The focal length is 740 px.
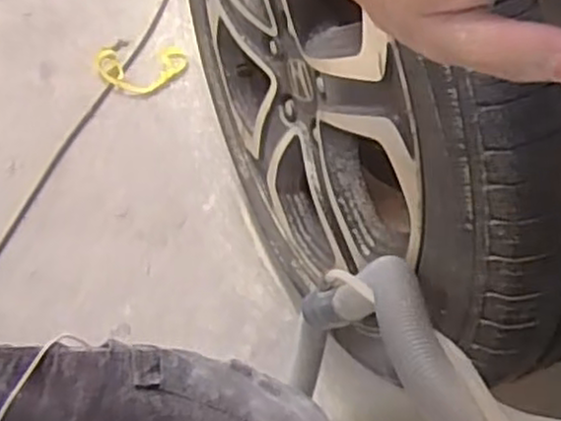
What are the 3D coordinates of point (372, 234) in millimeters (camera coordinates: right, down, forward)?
(82, 21, 674)

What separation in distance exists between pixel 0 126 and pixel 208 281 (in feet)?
1.282

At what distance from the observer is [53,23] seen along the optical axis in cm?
114.6

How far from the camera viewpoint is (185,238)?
98.1 centimetres

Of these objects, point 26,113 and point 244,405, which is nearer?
point 244,405

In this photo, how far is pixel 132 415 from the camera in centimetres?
57.2

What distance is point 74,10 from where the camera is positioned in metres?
1.156

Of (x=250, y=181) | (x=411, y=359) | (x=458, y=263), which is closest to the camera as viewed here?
(x=411, y=359)

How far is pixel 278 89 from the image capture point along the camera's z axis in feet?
2.528

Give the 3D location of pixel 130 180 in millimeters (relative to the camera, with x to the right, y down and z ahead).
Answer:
(-208, -41, 1011)

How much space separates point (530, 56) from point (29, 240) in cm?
82.3

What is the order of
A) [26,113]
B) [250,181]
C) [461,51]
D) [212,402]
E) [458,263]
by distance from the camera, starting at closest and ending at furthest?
[461,51]
[458,263]
[212,402]
[250,181]
[26,113]

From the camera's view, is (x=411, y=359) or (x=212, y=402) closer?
(x=411, y=359)

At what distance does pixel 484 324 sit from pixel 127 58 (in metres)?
0.752

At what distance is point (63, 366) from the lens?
0.582 meters

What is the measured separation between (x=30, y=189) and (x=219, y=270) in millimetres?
289

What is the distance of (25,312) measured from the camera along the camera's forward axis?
91.3cm

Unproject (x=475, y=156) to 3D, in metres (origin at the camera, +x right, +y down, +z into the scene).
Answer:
(0.119, -0.034, 0.460)

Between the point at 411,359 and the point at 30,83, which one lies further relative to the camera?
the point at 30,83

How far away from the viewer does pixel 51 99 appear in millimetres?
1066

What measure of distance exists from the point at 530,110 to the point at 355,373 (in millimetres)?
557

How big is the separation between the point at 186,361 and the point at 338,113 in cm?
24.4

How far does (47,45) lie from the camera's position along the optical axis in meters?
1.112
